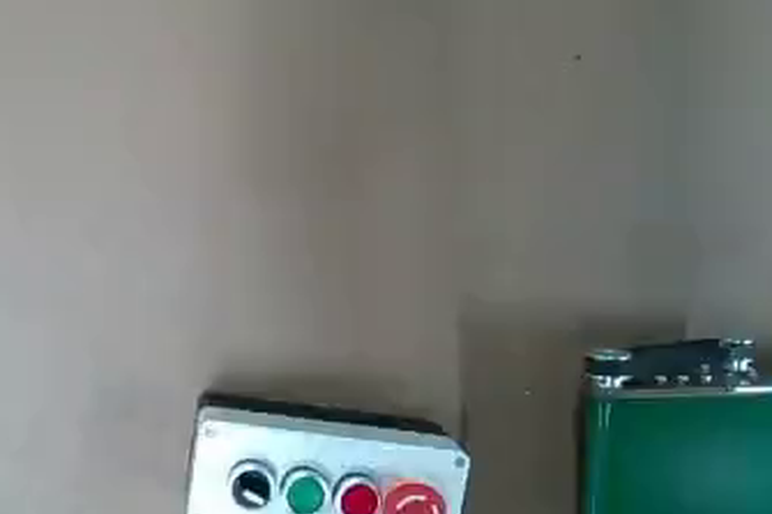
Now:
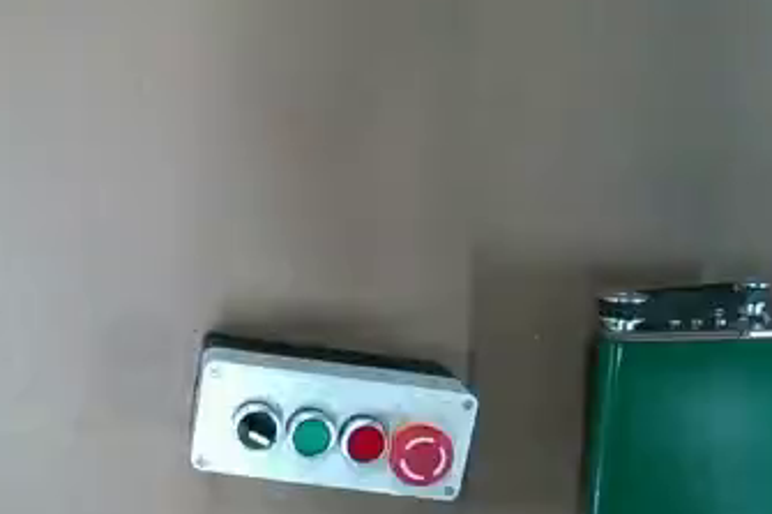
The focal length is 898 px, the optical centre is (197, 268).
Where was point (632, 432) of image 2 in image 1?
[623, 489]
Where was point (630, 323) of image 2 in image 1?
[617, 380]
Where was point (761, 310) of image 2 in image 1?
[747, 365]
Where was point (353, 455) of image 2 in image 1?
[347, 513]
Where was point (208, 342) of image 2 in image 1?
[204, 401]
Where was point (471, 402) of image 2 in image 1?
[463, 459]
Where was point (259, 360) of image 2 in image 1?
[253, 419]
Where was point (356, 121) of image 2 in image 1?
[345, 185]
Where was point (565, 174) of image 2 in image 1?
[551, 234]
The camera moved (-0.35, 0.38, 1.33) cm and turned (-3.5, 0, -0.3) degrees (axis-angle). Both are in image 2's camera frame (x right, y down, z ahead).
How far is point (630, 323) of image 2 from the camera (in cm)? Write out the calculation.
Match in image 1: (617, 380)
Lens distortion: small
With the camera's turn undone = (617, 380) rotated by (3.5, 0, 0.3) degrees = (614, 327)
Disparity in x = 614 - 630 = -16 px
Pixels from centre = 614 - 197 = 417 px
Depth = (focal length × move right - pixels from centre × move ahead) / disparity = (898 × (-0.35) - 417 × 1.33) / (-16) = (-314.3 - 554.61) / (-16) = -868.91 / (-16) = 54.3 cm
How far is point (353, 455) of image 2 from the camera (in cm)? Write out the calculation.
Match in image 1: (347, 513)
Lens distortion: small
With the camera's turn undone = (347, 513) rotated by (3.5, 0, 0.3) degrees = (344, 456)
Disparity in x = 344 - 353 = -9 px, too small to triangulate
Estimated depth ≈ 54.0 cm
